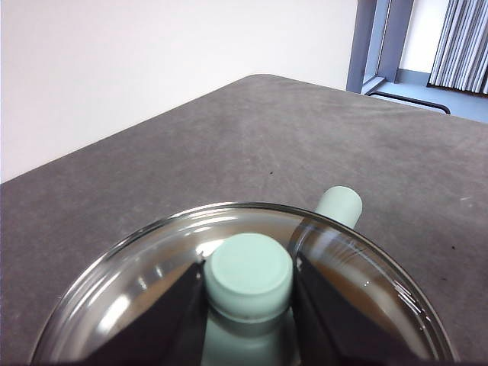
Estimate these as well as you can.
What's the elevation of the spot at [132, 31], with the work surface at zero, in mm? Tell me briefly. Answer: It's 153 mm up.
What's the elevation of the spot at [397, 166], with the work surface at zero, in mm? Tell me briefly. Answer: It's 0 mm up.
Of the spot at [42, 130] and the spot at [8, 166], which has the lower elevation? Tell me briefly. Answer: The spot at [8, 166] is lower.
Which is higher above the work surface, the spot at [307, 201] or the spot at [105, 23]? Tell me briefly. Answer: The spot at [105, 23] is higher.
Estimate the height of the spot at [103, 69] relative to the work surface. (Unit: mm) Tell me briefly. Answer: It's 108 mm up.
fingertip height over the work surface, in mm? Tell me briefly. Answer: The tips are 182 mm up.
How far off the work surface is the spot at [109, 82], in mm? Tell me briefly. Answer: It's 86 mm up.
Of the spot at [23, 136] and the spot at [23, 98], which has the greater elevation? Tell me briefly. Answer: The spot at [23, 98] is higher.
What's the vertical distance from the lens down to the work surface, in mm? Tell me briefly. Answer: It's 281 mm up.
